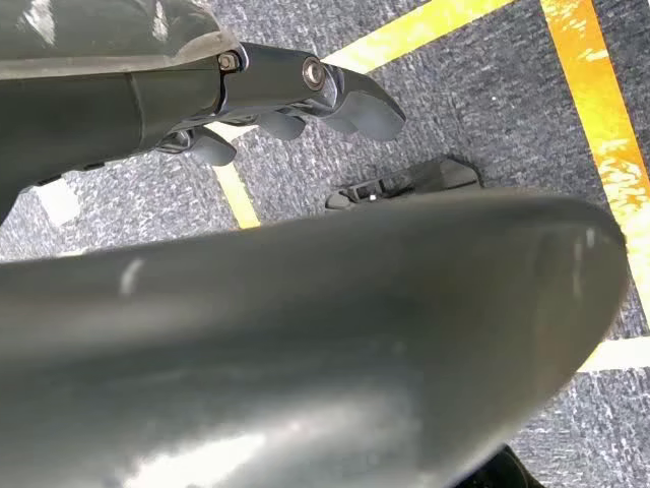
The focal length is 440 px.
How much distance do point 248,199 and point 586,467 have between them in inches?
28.48

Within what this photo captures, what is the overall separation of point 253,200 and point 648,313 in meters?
0.630

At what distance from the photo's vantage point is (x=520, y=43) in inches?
22.65

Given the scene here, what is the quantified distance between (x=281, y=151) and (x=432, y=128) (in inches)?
10.22

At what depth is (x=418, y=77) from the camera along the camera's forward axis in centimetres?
63.6

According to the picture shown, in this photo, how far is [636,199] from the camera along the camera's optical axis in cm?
58.4

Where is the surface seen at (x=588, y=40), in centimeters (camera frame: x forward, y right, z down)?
(54.9, 31.1, -24.2)

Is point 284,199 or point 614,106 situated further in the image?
point 284,199

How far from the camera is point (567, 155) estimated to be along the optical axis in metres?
0.595

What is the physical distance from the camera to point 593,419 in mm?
703

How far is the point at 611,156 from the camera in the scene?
57.8 cm

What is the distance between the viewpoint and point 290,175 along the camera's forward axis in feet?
2.557

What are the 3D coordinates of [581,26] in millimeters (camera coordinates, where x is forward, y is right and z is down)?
(548, 302, -257)

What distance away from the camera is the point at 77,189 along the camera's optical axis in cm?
104.6

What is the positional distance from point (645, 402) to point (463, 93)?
0.510 metres

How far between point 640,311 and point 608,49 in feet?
1.121

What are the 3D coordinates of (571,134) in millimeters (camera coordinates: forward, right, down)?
(586, 311, -139)

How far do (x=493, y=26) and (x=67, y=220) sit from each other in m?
1.058

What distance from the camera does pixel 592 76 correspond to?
1.832 feet
